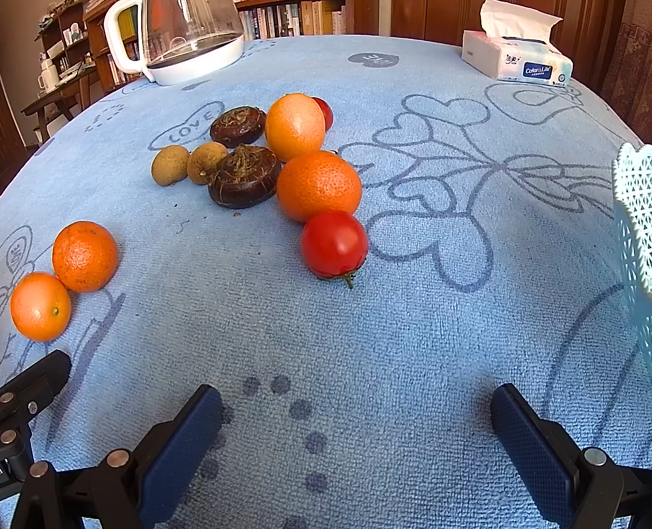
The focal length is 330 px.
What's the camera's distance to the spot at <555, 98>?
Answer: I'd say 27.6 cm.
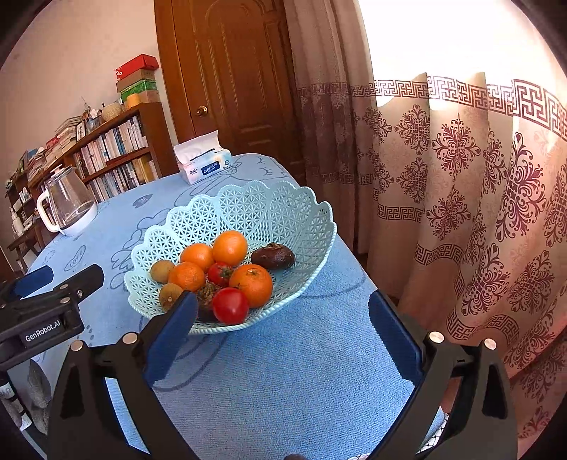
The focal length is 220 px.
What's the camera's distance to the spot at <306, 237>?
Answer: I'd say 22.5 cm.
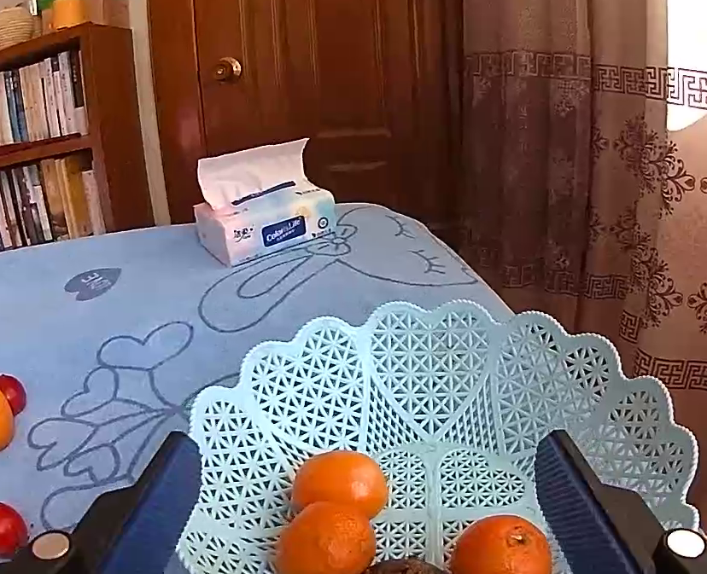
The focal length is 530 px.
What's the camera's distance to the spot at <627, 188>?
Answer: I'd say 85.1 cm.
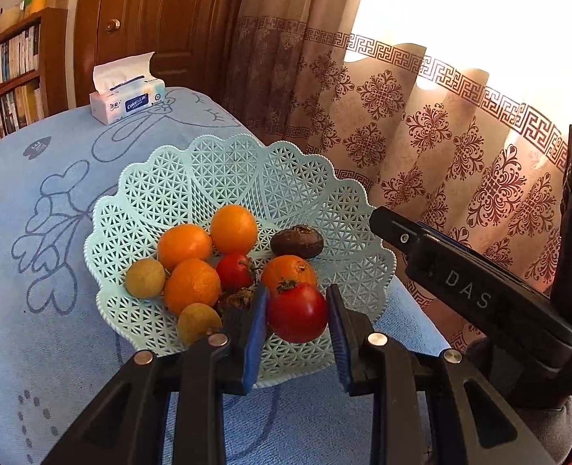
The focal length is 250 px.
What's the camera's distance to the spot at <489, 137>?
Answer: I'd say 31.2 cm.
